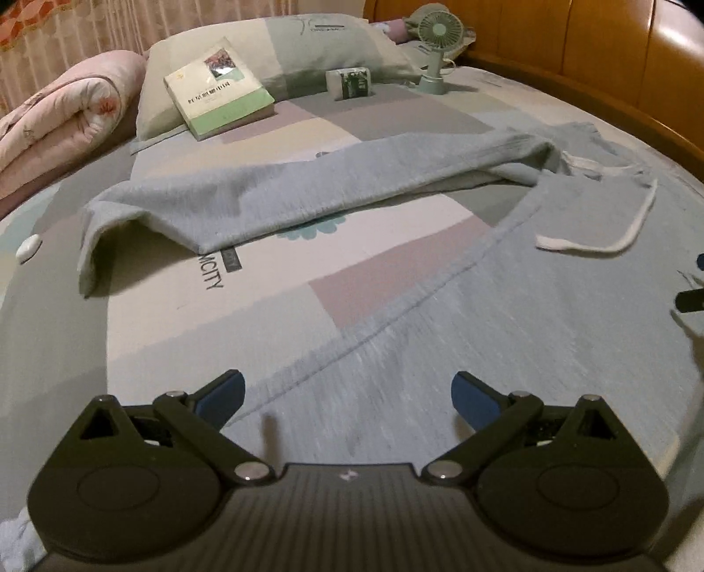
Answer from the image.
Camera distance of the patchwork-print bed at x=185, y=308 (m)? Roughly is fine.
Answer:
Along the camera's viewing axis, the patchwork-print bed at x=185, y=308 is 0.24 meters out.
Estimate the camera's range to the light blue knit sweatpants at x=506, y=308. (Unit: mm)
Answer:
The range from the camera to the light blue knit sweatpants at x=506, y=308 is 211 millimeters.
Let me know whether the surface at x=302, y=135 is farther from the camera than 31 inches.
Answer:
no
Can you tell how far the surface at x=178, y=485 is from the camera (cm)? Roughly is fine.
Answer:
In camera coordinates, the surface at x=178, y=485 has a depth of 5 centimeters.
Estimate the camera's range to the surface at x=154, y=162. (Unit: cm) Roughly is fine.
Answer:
The surface at x=154, y=162 appears at a camera distance of 47 centimeters.
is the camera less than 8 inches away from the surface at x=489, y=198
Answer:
no
